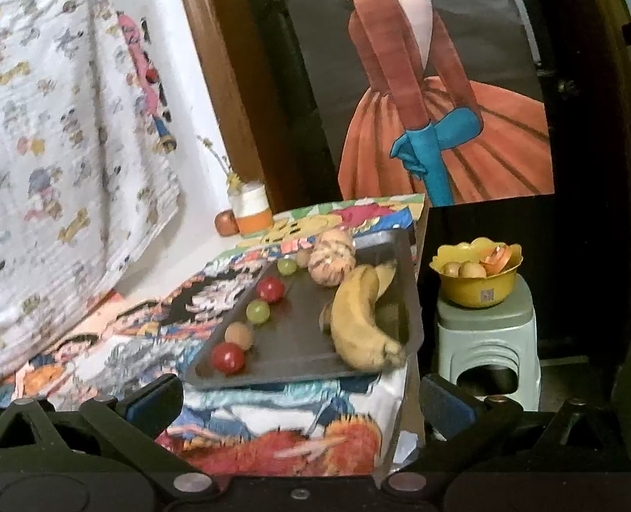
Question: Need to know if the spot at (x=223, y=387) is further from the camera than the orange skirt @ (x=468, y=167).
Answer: no

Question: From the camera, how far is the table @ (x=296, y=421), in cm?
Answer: Its depth is about 22.6 cm.

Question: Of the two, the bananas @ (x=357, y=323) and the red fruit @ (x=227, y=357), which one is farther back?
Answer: The red fruit is farther.

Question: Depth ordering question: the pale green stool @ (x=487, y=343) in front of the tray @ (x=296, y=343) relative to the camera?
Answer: no

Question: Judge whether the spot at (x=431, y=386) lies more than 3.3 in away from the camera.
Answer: yes

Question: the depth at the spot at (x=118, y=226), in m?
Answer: I'd say 0.588 m.

